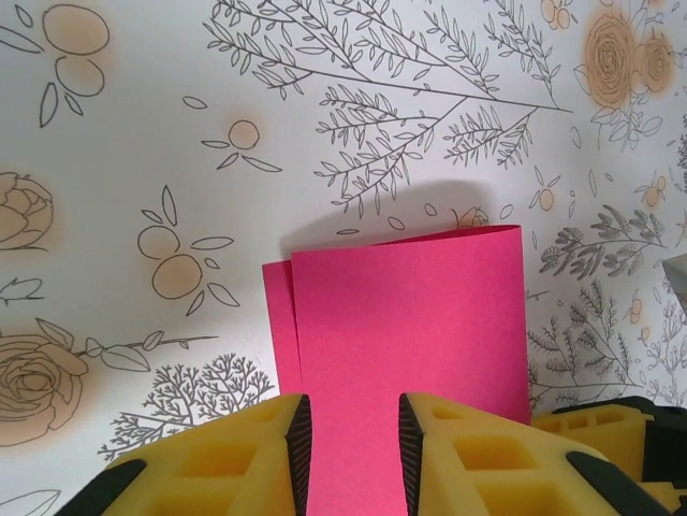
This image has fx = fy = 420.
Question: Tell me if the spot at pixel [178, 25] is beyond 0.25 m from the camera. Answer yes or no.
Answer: no

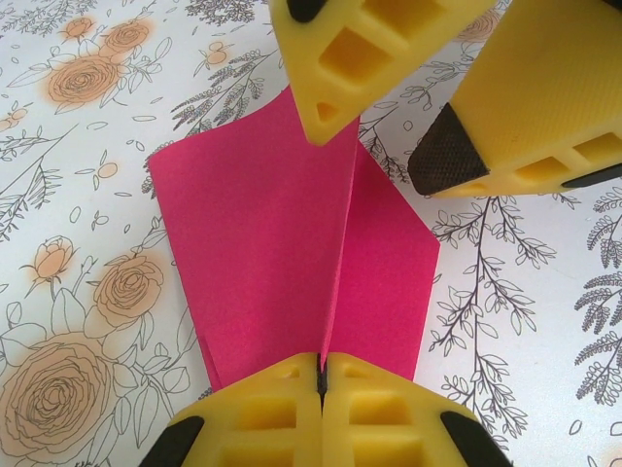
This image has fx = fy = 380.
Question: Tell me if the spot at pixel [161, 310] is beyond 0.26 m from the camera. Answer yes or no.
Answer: no

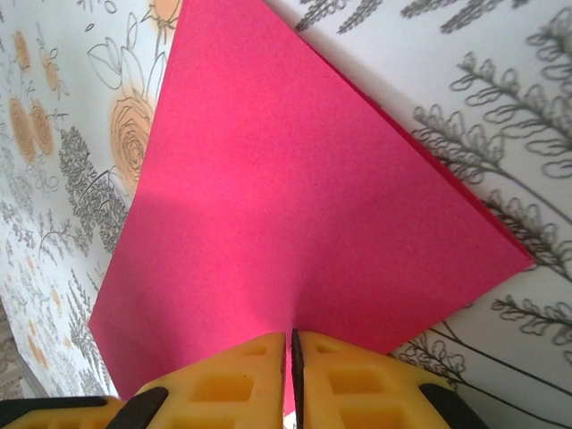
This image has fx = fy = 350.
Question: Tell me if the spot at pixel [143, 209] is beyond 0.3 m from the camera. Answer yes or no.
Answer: no

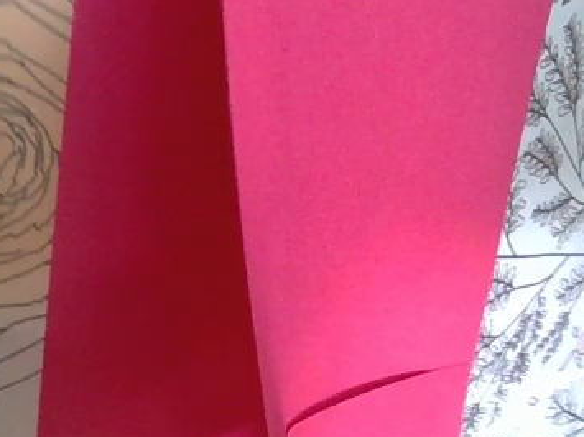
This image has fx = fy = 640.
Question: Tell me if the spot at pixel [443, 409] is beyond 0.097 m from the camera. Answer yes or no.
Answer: yes

